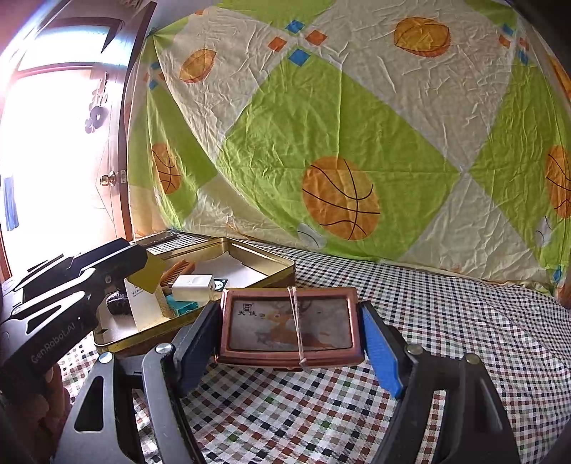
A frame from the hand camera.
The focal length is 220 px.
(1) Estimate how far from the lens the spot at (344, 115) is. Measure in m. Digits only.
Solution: 0.343
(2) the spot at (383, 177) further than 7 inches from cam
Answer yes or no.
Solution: yes
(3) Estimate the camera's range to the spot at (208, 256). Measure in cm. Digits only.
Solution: 41.7
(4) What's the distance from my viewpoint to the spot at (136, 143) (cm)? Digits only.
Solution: 57.3
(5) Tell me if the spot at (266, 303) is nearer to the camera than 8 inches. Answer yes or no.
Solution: yes
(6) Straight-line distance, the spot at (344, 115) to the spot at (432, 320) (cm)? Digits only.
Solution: 37.1
